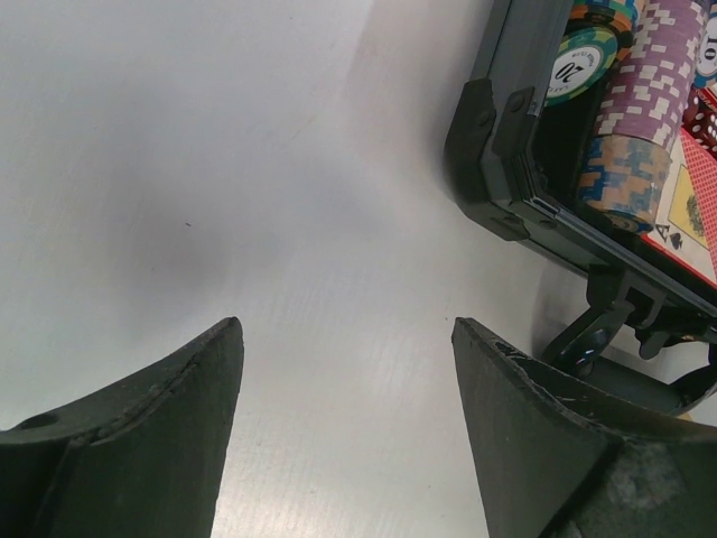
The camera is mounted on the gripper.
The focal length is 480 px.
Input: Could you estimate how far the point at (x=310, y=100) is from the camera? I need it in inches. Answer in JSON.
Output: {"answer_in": 6.8}
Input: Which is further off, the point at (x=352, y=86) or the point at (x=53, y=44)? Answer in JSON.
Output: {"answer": "point at (x=352, y=86)"}
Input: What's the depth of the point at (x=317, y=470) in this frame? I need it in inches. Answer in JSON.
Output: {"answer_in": 7.3}
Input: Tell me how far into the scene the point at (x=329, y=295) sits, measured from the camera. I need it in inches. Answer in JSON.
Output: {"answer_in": 7.2}
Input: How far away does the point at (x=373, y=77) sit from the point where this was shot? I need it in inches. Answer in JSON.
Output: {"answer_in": 7.3}
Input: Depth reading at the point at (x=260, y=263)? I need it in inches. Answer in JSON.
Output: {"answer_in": 6.6}
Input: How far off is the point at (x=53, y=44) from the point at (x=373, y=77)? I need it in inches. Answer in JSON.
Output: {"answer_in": 4.2}
